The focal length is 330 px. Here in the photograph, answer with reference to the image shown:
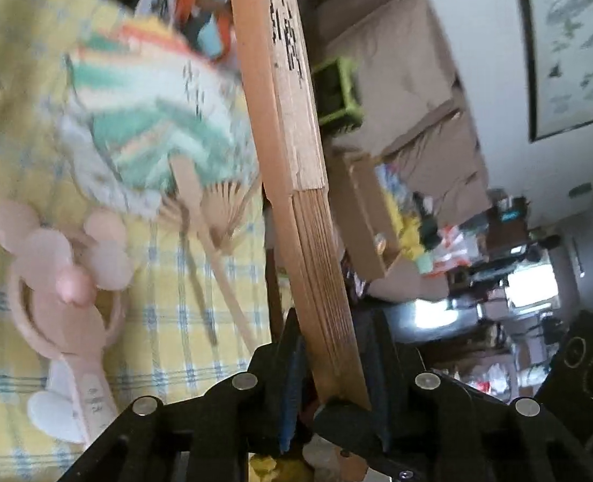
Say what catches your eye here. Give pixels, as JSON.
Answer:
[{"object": "pink handheld fan", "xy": [72, 318]}]

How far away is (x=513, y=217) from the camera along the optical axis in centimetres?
213.9

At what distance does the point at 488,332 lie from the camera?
5.331ft

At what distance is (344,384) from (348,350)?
0.041 feet

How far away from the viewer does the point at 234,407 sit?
0.235ft

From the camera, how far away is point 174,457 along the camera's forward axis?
6.7 cm

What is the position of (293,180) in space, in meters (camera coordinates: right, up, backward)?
(-0.001, 0.017, -0.094)

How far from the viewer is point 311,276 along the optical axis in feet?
0.33

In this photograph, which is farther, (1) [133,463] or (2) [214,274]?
(2) [214,274]

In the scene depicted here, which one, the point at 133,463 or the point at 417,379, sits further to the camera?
the point at 417,379

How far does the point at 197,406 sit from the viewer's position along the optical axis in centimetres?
7.6

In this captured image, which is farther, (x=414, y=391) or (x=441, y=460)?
(x=414, y=391)

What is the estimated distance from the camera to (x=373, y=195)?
959 mm

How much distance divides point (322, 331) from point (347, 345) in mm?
10

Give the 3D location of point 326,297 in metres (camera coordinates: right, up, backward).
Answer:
(0.009, -0.018, -0.103)

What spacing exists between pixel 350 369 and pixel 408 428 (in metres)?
0.04

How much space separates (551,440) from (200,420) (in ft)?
0.26

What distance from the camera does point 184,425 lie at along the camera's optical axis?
0.227ft
